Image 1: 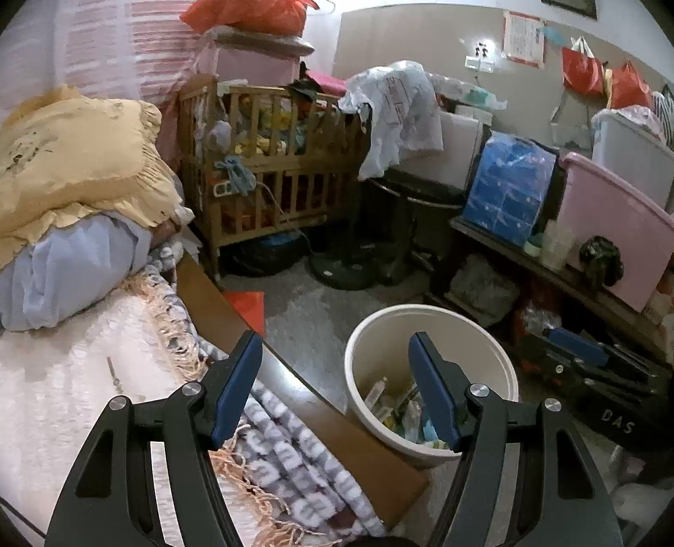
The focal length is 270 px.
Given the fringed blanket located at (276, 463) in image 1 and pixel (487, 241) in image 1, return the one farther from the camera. Measured from the camera, the farther of the fringed blanket located at (276, 463) in image 1 and pixel (487, 241) in image 1 is pixel (487, 241) in image 1.
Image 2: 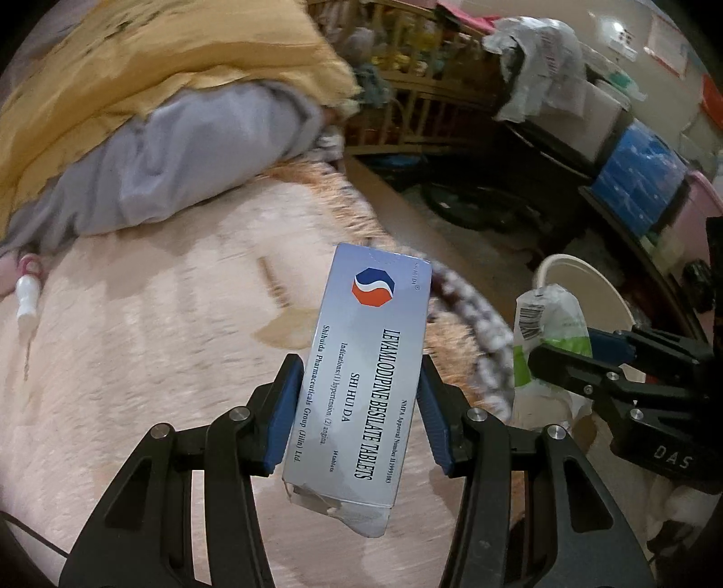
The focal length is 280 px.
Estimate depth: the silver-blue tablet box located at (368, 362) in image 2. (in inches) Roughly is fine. The range from the camera to the silver-blue tablet box located at (368, 362) in image 2 is 4 inches.
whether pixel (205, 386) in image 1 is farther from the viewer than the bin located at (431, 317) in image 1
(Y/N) N
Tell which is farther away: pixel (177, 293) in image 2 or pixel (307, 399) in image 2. Of pixel (177, 293) in image 2 and pixel (307, 399) in image 2, the more remote from the camera is pixel (177, 293) in image 2.
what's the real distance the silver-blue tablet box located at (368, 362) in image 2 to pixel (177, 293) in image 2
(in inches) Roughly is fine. The silver-blue tablet box located at (368, 362) in image 2 and pixel (177, 293) in image 2 are 9 inches apart.
